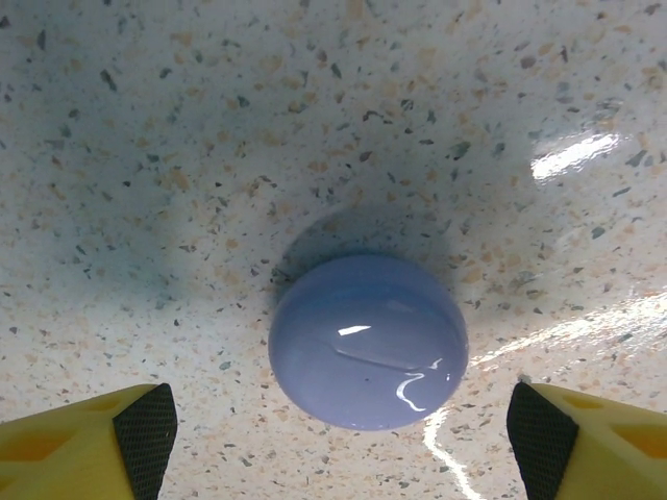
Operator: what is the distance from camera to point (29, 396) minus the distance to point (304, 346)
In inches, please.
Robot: 1.6 inches
